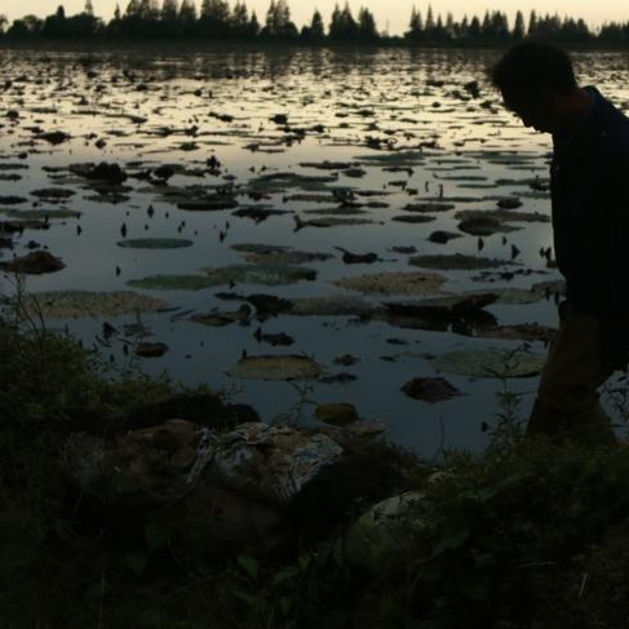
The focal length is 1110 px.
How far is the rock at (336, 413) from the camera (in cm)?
495.3
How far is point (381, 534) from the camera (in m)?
3.580
